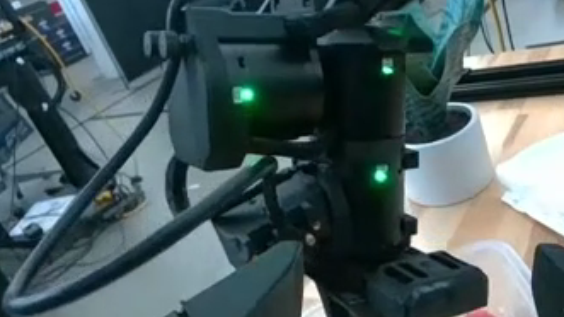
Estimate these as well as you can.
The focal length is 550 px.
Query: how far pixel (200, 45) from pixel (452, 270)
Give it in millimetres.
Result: 162
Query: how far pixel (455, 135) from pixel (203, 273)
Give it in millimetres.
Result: 1926
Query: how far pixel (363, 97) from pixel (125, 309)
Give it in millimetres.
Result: 2236
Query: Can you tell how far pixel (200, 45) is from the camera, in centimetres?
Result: 25.7
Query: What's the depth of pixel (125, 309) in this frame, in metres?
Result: 2.326
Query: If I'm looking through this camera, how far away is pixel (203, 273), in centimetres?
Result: 232.2
